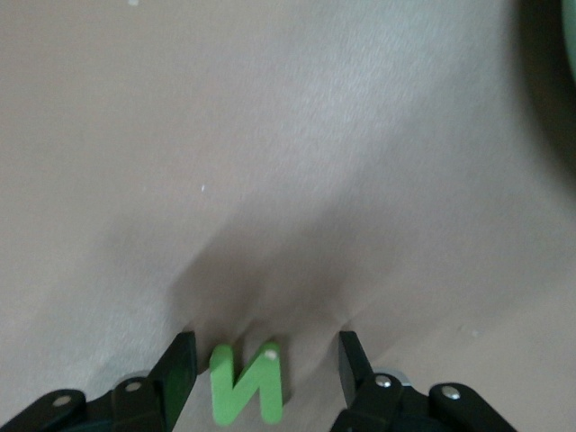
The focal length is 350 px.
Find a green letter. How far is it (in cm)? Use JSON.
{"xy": [230, 396], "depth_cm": 14.7}
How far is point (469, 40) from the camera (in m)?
0.14
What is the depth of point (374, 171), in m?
0.15
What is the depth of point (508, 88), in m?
0.14
